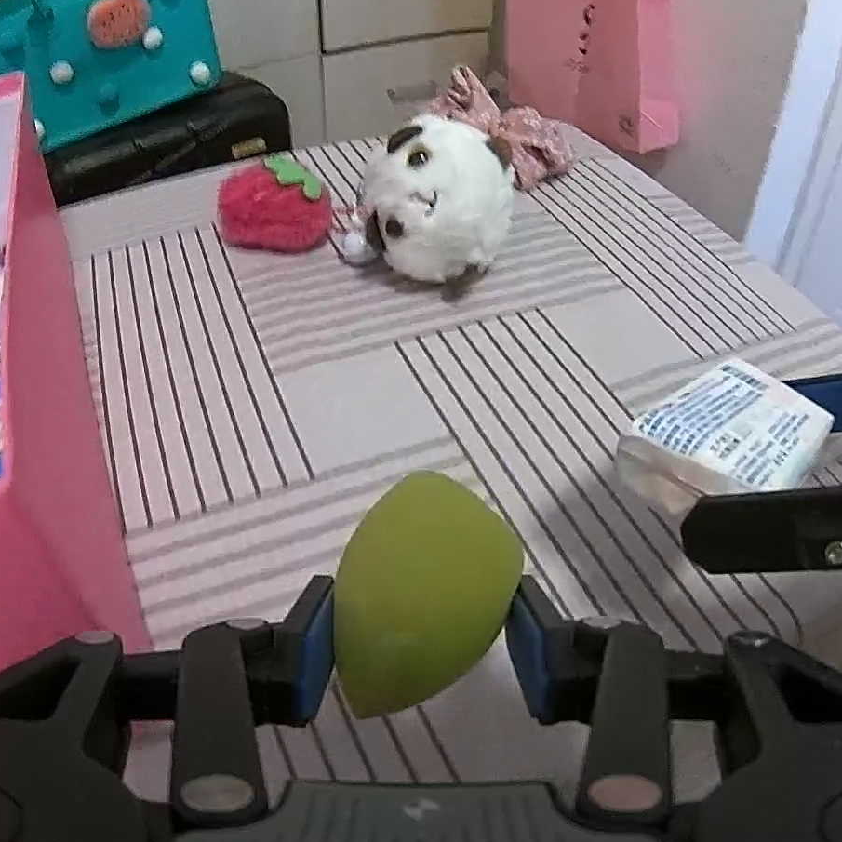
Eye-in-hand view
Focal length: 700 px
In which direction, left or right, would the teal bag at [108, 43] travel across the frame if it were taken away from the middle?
left
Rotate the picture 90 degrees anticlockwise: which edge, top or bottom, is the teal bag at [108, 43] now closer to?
bottom
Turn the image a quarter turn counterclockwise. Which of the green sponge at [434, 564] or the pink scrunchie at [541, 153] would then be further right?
the green sponge
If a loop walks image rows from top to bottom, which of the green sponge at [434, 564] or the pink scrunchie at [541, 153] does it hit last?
the green sponge
